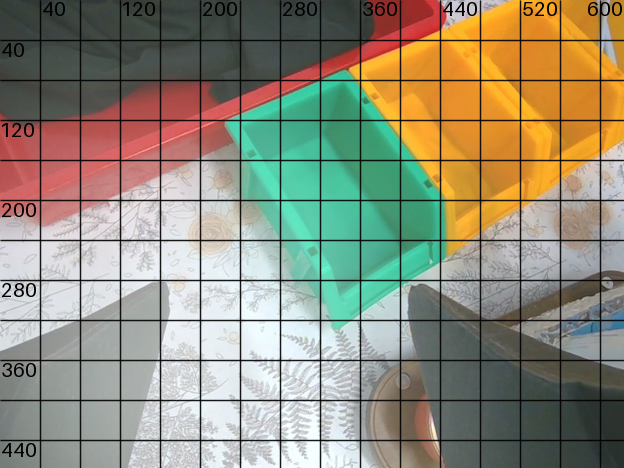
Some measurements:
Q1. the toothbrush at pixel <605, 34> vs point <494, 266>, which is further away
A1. The toothbrush at pixel <605, 34>.

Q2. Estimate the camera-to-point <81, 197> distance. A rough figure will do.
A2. About 33 cm.

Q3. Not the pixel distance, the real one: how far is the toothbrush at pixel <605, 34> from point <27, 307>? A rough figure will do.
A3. About 64 cm.

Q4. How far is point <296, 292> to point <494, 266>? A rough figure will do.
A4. About 20 cm.

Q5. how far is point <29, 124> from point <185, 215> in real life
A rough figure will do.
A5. About 17 cm.

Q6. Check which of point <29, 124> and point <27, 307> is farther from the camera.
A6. Point <29, 124>.

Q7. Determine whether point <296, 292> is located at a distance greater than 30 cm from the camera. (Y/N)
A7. Y.

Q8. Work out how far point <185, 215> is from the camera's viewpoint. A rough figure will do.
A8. About 37 cm.

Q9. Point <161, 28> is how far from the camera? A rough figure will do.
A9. About 38 cm.

